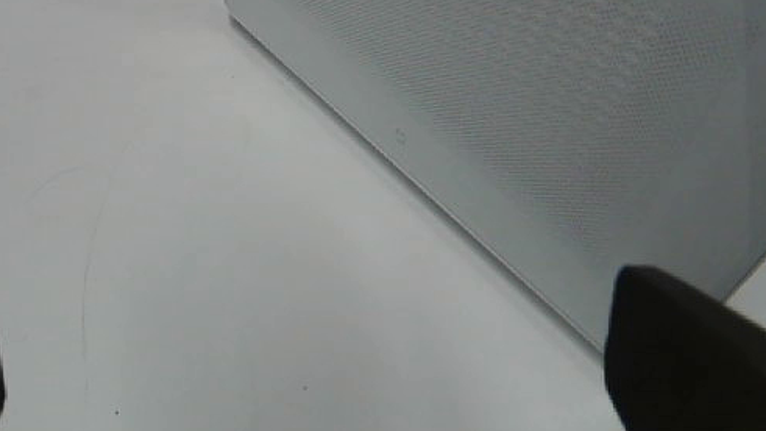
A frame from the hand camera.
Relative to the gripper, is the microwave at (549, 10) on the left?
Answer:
Nope
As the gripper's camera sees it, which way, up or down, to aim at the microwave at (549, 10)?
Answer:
Up
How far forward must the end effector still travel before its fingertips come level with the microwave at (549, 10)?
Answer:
8.2 in
